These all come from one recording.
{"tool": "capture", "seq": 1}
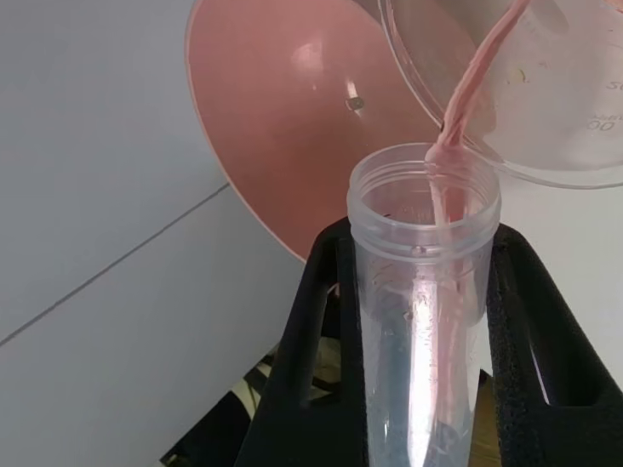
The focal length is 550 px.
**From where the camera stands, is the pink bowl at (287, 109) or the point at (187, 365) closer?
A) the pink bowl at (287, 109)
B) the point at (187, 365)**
A) the pink bowl at (287, 109)

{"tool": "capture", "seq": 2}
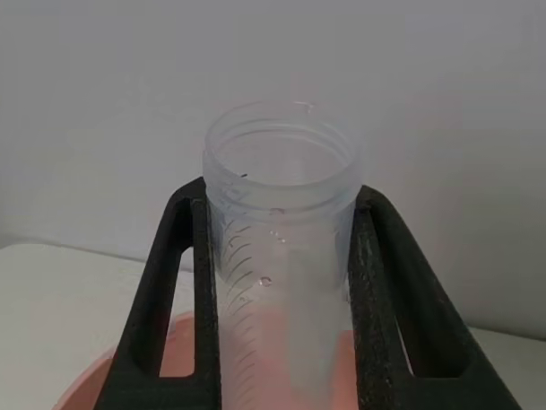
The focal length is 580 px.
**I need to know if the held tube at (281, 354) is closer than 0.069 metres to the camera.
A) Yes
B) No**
B) No

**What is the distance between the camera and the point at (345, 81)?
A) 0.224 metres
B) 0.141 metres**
A) 0.224 metres

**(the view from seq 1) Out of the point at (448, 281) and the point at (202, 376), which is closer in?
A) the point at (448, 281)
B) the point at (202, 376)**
A) the point at (448, 281)

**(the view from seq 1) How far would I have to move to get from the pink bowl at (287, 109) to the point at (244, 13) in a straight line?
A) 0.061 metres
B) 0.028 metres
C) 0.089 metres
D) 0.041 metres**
A) 0.061 metres

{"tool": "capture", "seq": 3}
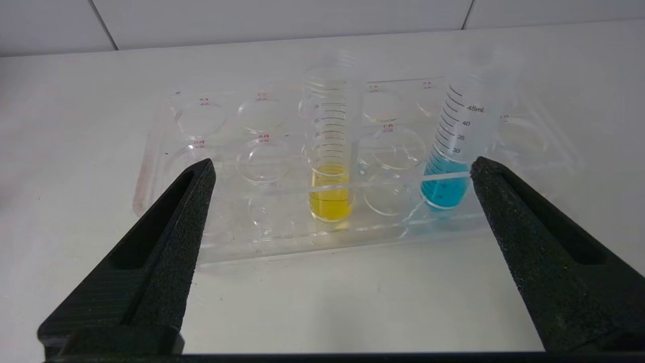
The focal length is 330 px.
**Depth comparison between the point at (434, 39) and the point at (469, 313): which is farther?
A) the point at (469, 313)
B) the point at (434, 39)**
B) the point at (434, 39)

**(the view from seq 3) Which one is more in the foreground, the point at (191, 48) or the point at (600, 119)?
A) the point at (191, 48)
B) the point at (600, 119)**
B) the point at (600, 119)

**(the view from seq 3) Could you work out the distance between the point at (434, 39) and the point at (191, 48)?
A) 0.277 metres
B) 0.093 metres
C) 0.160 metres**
A) 0.277 metres

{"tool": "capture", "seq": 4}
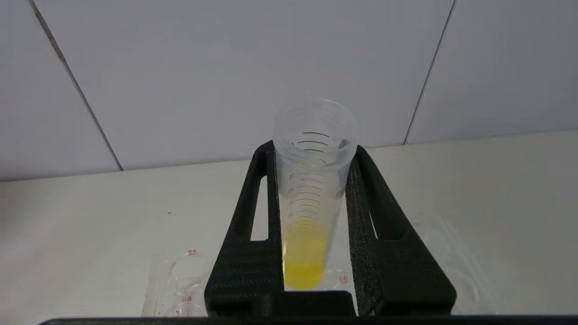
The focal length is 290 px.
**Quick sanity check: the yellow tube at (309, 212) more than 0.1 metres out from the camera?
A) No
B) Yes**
B) Yes

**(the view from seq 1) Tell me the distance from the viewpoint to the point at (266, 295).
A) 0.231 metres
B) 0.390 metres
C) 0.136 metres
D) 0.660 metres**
D) 0.660 metres

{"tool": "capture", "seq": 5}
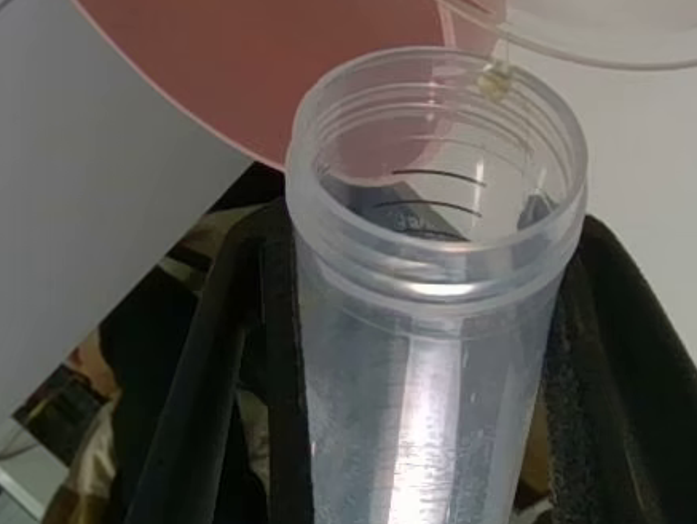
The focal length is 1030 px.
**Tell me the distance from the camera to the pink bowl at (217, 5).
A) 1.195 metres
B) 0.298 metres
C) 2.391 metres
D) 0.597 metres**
B) 0.298 metres

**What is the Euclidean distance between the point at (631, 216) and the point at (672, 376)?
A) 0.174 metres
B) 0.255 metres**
B) 0.255 metres

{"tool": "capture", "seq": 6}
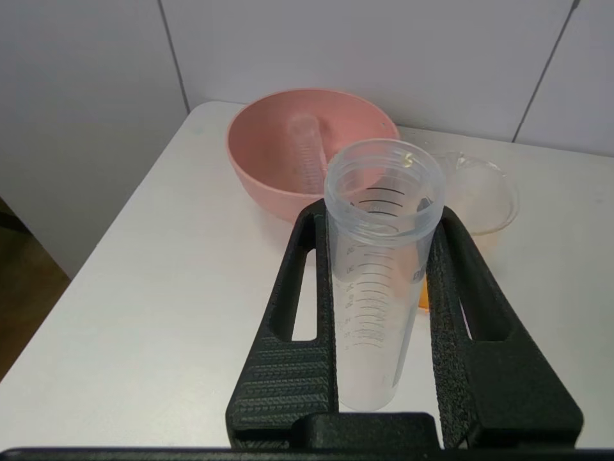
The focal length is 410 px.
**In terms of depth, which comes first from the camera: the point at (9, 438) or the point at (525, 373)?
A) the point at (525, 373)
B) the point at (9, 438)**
A) the point at (525, 373)

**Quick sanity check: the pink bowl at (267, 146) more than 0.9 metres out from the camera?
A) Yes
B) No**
B) No

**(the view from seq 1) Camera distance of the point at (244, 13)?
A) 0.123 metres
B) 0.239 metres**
B) 0.239 metres

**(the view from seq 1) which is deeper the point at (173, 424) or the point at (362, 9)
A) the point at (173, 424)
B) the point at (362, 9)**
A) the point at (173, 424)

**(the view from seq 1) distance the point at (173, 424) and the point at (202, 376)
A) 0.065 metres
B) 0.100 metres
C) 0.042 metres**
A) 0.065 metres

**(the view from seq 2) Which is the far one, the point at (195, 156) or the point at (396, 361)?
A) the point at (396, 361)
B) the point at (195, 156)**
B) the point at (195, 156)

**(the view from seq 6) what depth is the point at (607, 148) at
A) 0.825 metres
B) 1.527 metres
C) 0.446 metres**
C) 0.446 metres

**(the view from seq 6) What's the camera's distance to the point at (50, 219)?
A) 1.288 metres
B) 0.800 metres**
B) 0.800 metres

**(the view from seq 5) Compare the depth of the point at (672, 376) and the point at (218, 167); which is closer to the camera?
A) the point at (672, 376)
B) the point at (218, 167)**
A) the point at (672, 376)

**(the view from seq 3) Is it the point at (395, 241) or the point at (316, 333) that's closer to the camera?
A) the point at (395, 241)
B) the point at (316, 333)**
B) the point at (316, 333)

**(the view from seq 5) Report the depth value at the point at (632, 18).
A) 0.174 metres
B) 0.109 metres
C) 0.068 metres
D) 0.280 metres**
D) 0.280 metres

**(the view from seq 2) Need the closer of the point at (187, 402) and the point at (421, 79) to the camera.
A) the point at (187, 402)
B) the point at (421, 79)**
A) the point at (187, 402)

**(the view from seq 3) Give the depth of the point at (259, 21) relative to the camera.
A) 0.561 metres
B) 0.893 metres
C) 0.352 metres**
C) 0.352 metres

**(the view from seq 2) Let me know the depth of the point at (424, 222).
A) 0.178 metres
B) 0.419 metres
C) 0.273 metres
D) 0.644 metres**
C) 0.273 metres

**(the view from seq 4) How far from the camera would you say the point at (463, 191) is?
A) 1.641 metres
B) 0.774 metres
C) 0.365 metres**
C) 0.365 metres

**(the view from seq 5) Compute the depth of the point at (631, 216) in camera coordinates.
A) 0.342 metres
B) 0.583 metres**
A) 0.342 metres

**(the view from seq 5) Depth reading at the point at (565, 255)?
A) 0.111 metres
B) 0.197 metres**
A) 0.111 metres

